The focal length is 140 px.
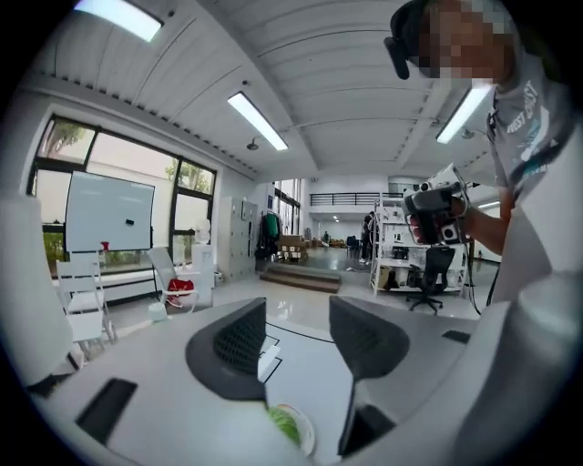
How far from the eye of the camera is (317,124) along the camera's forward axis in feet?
6.046

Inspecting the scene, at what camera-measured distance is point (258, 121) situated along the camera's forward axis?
141.6 centimetres

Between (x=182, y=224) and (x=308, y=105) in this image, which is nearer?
(x=308, y=105)

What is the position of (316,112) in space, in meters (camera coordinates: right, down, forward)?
(0.336, -1.739, 1.595)

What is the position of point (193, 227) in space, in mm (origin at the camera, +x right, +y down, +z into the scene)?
(-2138, -117, 2573)

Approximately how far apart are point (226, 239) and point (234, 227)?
29.9cm

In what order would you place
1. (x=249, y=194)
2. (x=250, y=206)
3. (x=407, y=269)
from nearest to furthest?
(x=407, y=269) → (x=250, y=206) → (x=249, y=194)

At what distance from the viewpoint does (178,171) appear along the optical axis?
2091 millimetres

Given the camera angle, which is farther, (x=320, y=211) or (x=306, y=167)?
(x=320, y=211)

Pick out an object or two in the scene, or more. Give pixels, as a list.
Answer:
- vegetable (284, 423)
- dish (309, 438)

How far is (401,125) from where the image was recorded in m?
1.477

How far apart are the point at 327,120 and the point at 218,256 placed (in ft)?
10.698

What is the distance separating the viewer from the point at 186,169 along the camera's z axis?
7.423ft

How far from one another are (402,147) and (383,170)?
67.3 centimetres

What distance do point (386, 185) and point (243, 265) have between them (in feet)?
17.177

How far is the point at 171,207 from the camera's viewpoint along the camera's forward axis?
82.09 inches

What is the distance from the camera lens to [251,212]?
3.264 metres

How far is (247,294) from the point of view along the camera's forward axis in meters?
2.266
